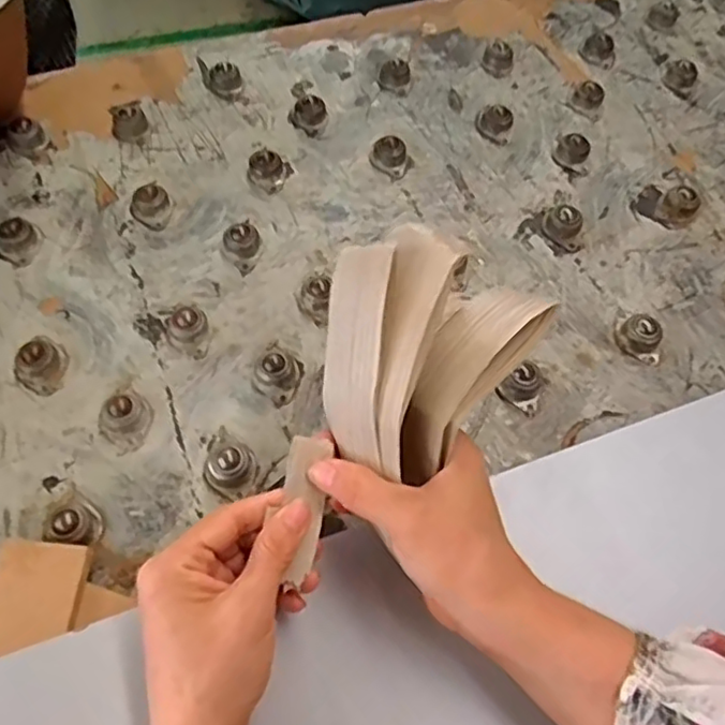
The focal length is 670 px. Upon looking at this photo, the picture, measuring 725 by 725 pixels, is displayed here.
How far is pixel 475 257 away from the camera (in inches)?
20.61

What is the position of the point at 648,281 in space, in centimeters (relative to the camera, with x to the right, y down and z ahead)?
(21.9, -6.2, 51.5)

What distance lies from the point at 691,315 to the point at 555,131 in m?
0.206

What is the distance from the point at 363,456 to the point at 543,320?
110 millimetres

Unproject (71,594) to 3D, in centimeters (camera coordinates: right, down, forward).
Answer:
(-15.7, 12.5, 36.3)

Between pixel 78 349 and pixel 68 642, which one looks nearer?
pixel 68 642

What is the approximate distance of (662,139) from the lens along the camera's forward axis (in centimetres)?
59.2

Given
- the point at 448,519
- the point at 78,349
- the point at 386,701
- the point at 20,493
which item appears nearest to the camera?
the point at 448,519

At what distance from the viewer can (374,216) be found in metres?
0.532

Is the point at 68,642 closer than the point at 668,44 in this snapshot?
Yes

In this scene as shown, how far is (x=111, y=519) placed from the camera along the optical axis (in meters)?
0.404

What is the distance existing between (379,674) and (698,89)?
586mm

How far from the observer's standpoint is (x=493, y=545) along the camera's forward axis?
301 millimetres

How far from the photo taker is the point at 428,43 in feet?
2.153

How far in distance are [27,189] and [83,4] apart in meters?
1.856

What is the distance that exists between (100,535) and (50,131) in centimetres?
34.9

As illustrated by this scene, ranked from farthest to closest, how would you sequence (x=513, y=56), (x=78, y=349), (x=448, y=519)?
(x=513, y=56) > (x=78, y=349) > (x=448, y=519)

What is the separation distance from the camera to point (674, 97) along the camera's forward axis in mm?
616

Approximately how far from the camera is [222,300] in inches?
19.14

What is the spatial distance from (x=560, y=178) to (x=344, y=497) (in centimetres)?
37.2

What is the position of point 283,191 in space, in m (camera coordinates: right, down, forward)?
(-0.063, -0.137, 0.538)

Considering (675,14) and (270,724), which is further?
(675,14)

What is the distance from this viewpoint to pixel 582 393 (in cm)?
46.4
